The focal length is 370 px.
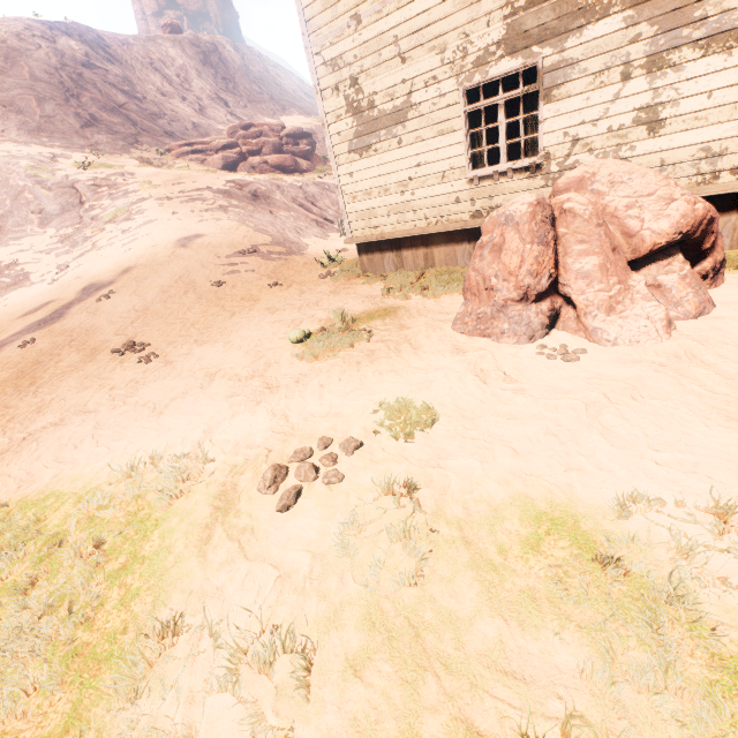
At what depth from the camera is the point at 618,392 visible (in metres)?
3.29

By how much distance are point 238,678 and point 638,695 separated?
177 centimetres

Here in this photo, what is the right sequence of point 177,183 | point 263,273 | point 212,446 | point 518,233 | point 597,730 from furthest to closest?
point 177,183 > point 263,273 > point 518,233 > point 212,446 > point 597,730

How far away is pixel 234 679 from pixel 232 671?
43 millimetres

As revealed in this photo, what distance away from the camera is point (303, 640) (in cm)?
196

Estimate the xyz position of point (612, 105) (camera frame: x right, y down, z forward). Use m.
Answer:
(3.85, -4.16, 5.82)

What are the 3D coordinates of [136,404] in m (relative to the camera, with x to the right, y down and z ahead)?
(-3.37, 0.51, 5.35)

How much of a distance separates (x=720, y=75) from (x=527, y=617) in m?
7.44

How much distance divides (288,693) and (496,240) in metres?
4.74

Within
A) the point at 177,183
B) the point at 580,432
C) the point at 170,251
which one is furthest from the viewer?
the point at 177,183

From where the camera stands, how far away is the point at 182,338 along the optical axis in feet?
26.5

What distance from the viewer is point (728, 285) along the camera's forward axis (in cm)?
480

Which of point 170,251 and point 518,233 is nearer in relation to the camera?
point 518,233

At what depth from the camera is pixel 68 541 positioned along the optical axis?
3.07 meters

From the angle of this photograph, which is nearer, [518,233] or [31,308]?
[518,233]

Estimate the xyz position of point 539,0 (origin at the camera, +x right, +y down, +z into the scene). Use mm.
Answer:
(2641, -5722, 5730)

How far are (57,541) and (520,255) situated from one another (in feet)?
17.6

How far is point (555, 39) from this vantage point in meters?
5.83

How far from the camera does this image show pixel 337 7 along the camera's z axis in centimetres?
730

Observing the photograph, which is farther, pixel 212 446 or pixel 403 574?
pixel 212 446

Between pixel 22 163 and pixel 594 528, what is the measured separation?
33596 millimetres

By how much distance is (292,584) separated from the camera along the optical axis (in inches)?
89.7

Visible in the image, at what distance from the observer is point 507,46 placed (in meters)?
6.18
